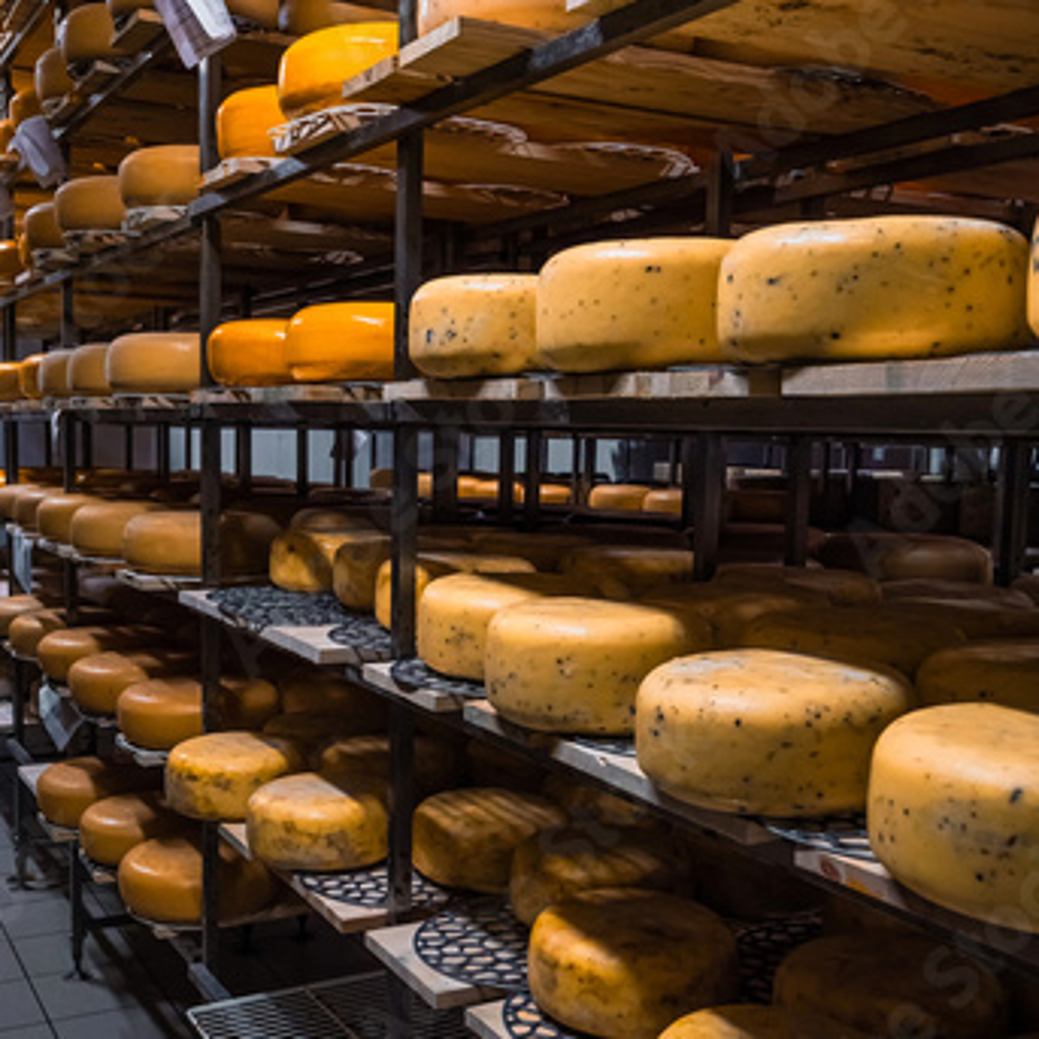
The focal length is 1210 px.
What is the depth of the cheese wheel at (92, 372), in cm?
332.4
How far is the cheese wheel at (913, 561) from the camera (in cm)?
228.7
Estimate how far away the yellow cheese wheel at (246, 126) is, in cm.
244.9
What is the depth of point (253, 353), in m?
2.53
